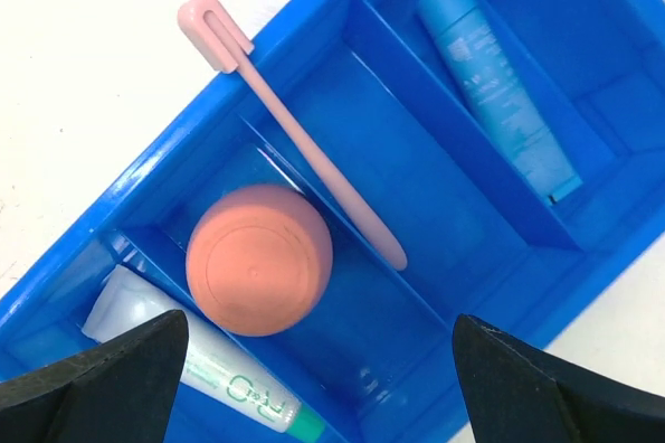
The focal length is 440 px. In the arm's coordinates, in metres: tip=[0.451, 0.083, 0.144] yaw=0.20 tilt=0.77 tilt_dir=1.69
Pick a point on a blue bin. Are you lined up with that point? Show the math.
Blue bin: at (355, 66)
Spot straight below the gripper: (314, 305)
Offset right in the image ≈ 0.031 m
Offset up in the image ≈ 0.128 m
Image right, in the arm's axes = (cos(yaw), sin(yaw)) = (cos(0.20), sin(0.20)) = (0.980, 0.199)
Image up, in the arm's axes = (-sin(yaw), cos(yaw)) = (-0.199, 0.980)
Move = offset right × image right + offset up × image up = 0.031 × (0.980, 0.199) + 0.128 × (-0.199, 0.980) = (0.005, 0.132) m
Goal = tip + move = (0.451, 0.083) + (0.005, 0.132) = (0.456, 0.215) m
Distance to move = √(0.005² + 0.132²) = 0.132 m
Lined up (within 0.02 m)? 0.132 ≥ 0.02, so no
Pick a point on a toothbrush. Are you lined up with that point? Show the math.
Toothbrush: at (207, 22)
Spot straight below the gripper: (314, 305)
Offset right in the image ≈ -0.041 m
Offset up in the image ≈ 0.110 m
Image right, in the arm's axes = (cos(yaw), sin(yaw)) = (cos(0.20), sin(0.20)) = (0.980, 0.199)
Image up, in the arm's axes = (-sin(yaw), cos(yaw)) = (-0.199, 0.980)
Move = offset right × image right + offset up × image up = -0.041 × (0.980, 0.199) + 0.110 × (-0.199, 0.980) = (-0.062, 0.100) m
Goal = tip + move = (0.451, 0.083) + (-0.062, 0.100) = (0.389, 0.183) m
Distance to move = √((-0.062)² + 0.100²) = 0.118 m
Lined up (within 0.02 m)? 0.118 ≥ 0.02, so no
